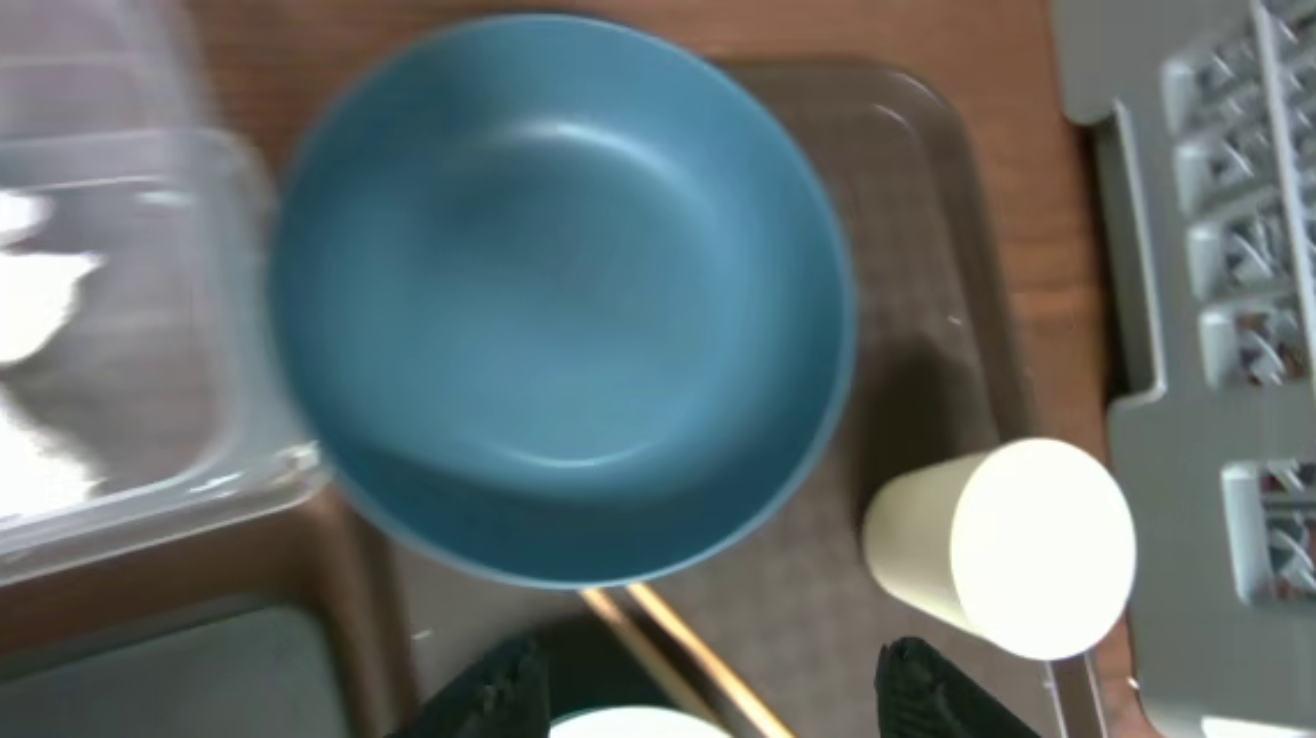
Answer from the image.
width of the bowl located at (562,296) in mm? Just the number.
199

